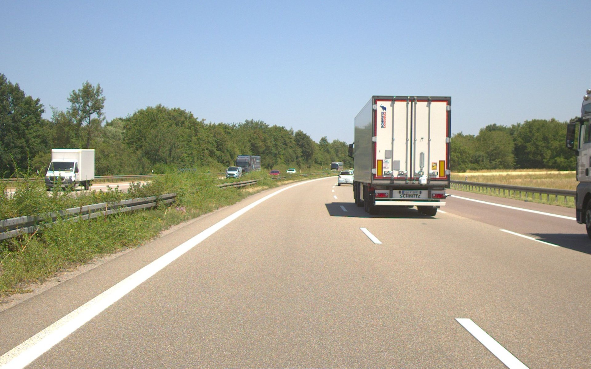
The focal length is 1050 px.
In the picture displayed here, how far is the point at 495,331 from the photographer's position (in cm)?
1008

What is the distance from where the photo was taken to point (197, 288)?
1345cm

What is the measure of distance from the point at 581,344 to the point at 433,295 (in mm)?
3578

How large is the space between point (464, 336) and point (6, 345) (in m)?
4.12

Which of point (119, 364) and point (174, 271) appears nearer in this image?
point (119, 364)

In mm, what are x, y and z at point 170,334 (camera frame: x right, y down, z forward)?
(-1129, 1404, 9713)

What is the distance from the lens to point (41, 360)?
834 cm

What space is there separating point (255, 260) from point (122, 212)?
19.1 ft

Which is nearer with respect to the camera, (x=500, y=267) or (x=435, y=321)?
(x=435, y=321)

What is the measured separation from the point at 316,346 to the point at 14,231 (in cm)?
794

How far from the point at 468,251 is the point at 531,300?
7.71 m

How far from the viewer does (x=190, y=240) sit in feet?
73.1

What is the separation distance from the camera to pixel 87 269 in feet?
52.6

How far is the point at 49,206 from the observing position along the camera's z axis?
17950mm

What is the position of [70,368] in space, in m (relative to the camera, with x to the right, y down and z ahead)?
(-1.70, 1.42, 8.00)

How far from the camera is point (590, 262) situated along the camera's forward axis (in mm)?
18215

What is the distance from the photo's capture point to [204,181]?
145ft

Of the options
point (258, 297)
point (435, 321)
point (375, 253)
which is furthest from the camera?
point (375, 253)

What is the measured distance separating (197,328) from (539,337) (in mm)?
3206

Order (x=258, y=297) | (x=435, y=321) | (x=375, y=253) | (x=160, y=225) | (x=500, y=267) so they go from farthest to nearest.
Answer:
(x=160, y=225) → (x=375, y=253) → (x=500, y=267) → (x=258, y=297) → (x=435, y=321)

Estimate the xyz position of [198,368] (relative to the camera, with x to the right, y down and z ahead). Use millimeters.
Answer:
(-734, 1442, 8142)

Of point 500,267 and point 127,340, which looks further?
point 500,267

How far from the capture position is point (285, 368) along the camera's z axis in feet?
26.7
